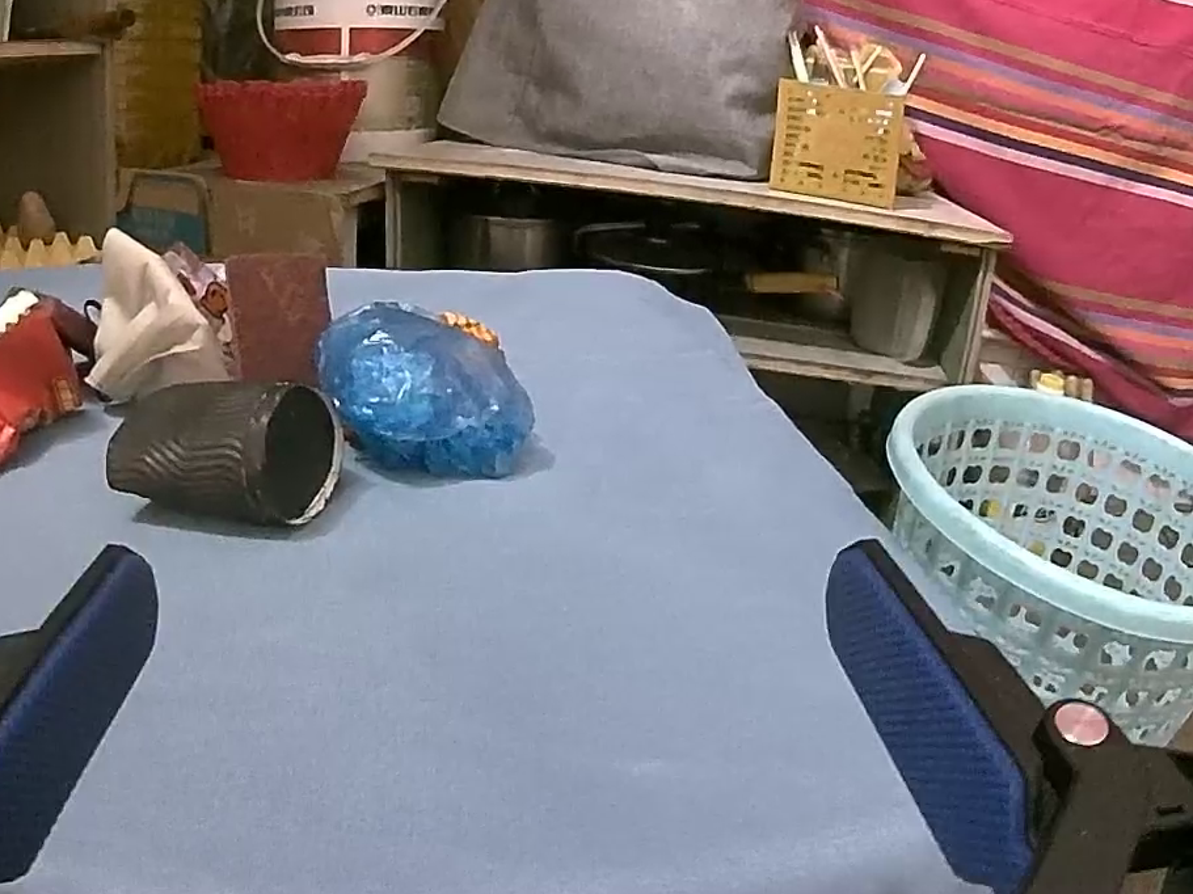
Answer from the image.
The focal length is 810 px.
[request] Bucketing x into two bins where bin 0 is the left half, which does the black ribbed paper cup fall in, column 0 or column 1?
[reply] Column 0.
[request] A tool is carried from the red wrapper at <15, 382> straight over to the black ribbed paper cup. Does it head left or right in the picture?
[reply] Right.
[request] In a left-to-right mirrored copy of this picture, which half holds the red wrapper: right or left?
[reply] Right.
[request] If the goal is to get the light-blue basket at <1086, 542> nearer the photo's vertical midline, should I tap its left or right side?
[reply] Right.
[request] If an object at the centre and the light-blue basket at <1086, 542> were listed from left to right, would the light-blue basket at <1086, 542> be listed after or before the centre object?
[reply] After.
